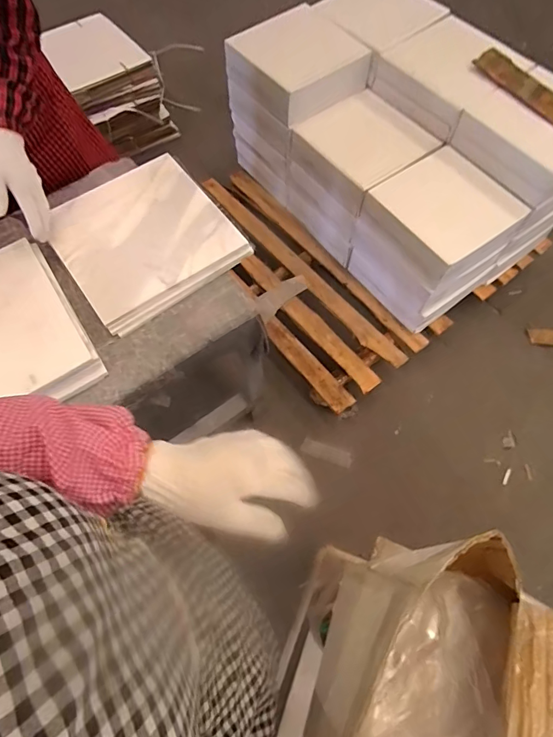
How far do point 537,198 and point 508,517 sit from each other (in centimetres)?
89.4

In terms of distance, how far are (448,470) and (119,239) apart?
109.6 centimetres

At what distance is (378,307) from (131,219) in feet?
2.68

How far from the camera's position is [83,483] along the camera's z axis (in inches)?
13.62

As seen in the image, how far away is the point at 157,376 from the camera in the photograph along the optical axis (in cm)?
75.7

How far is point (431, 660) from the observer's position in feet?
1.58

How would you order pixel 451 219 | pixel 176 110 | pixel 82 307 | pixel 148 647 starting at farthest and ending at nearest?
pixel 176 110, pixel 451 219, pixel 82 307, pixel 148 647

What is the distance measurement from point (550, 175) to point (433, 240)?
34.1 centimetres

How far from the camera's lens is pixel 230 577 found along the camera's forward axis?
0.56 m

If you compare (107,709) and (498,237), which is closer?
(107,709)

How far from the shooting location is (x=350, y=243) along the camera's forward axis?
4.563ft

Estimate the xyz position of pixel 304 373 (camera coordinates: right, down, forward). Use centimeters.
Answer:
(8.3, 1.5, 127.6)

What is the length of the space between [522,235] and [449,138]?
36.8 centimetres

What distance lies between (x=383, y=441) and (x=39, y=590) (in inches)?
47.75

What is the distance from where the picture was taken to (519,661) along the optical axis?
1.159ft

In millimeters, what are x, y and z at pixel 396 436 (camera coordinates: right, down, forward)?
(365, 208, 1318)

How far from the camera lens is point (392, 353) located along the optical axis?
137.1cm

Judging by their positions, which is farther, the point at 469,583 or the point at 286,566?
the point at 286,566

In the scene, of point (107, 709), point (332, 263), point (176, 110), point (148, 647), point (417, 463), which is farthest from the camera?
point (176, 110)

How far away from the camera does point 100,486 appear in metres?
0.35

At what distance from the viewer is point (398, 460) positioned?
130.9cm

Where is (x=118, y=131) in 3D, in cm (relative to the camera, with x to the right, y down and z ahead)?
(-62.6, -93.8, 171.1)

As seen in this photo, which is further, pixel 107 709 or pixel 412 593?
pixel 412 593
